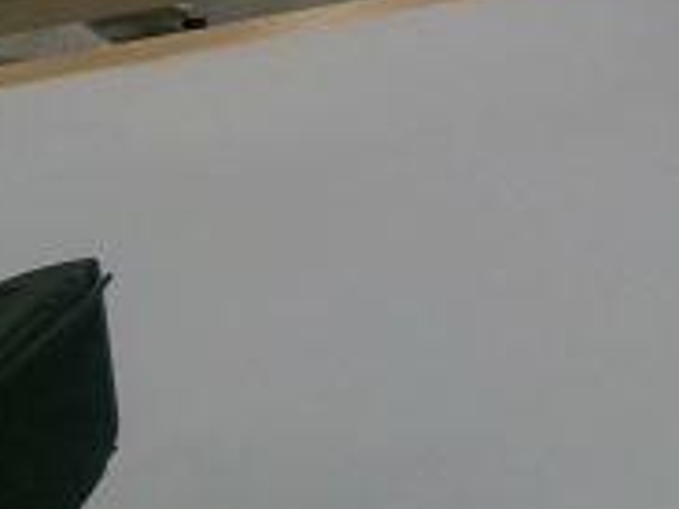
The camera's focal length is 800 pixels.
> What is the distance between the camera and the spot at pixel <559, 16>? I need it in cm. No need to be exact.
About 47 centimetres.
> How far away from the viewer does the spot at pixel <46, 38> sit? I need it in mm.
About 1527 millimetres.
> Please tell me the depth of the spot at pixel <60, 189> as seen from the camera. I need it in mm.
About 332 millimetres.
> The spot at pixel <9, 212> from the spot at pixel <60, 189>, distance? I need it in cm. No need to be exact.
About 2 centimetres.
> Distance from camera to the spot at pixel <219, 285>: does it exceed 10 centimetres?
Yes.
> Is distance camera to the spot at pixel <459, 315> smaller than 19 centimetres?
No.
